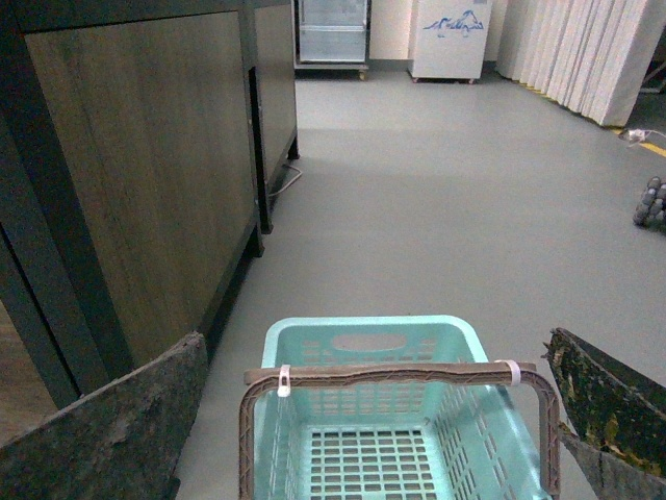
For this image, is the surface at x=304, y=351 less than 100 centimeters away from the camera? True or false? True
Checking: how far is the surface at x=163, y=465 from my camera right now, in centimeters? About 8.1 centimeters
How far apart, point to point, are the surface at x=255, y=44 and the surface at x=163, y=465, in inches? About 43.6 inches
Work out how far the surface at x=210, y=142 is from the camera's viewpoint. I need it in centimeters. About 73.1 centimeters
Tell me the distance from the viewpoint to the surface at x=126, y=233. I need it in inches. About 17.7 inches
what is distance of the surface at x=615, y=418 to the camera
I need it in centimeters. About 7.9 centimeters
